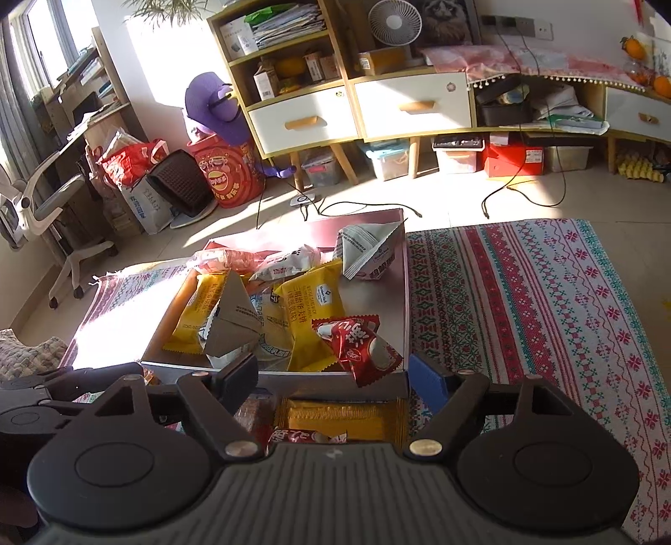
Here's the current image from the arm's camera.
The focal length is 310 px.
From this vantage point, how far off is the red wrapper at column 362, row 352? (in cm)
19.2 cm.
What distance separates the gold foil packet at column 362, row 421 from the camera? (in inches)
8.2 in.
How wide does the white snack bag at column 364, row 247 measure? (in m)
0.061 m.
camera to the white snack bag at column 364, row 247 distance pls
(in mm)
286 mm.
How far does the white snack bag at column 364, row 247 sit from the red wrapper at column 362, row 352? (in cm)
12.2 cm.
